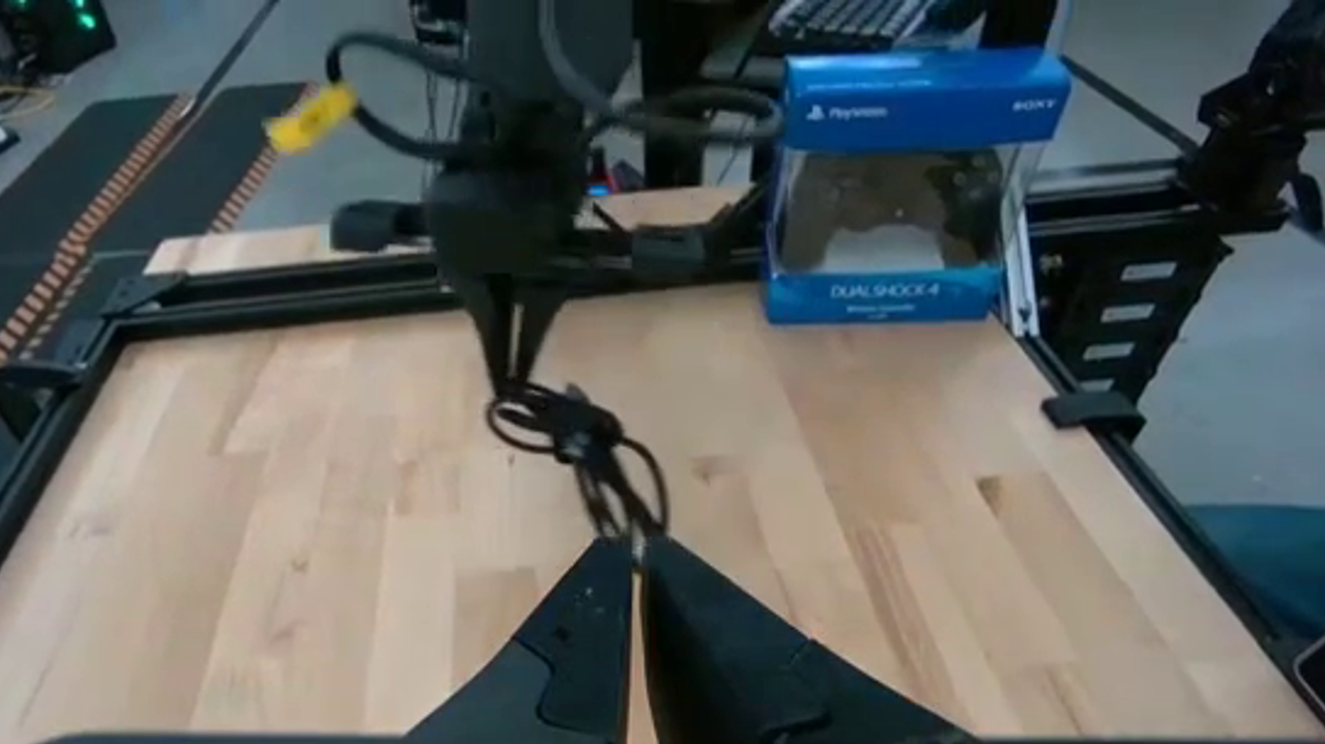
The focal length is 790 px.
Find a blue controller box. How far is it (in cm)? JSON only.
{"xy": [921, 125], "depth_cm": 51.3}
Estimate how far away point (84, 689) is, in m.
0.437
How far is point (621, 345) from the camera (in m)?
0.626
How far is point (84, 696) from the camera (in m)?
0.435
